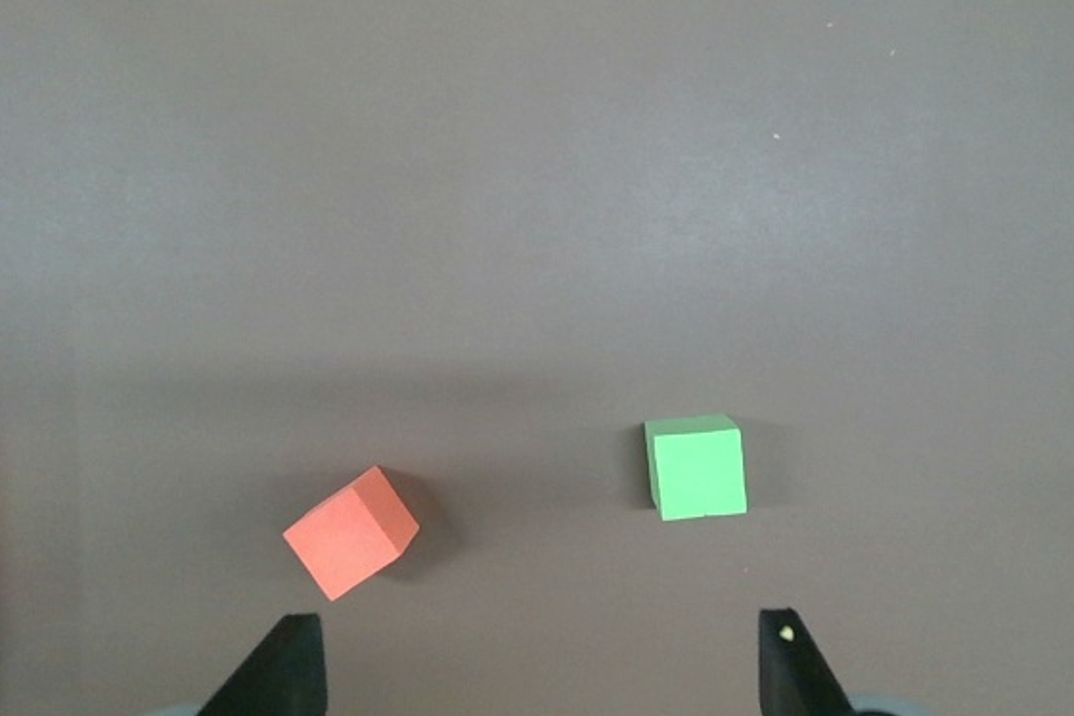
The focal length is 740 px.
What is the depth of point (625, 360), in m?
0.557
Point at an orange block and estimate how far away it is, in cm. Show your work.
Location: (360, 529)
Edge pixels: (307, 566), (401, 501)
Size in the image = √((401 - 307)² + (566 - 501)²) = 114 px
Physical size ≈ 7.8 cm
Depth = focal length · physical size / size in the image = 740 · 7.8 / 114 = 50.6 cm
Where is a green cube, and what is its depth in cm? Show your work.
Location: (695, 464)
Edge pixels: (649, 471), (742, 462)
Size in the image = √((742 - 649)² + (471 - 462)²) = 93 px
Physical size ≈ 6.4 cm
Depth = focal length · physical size / size in the image = 740 · 6.4 / 93 = 50.9 cm
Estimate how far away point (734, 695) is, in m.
0.583
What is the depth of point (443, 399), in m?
0.560
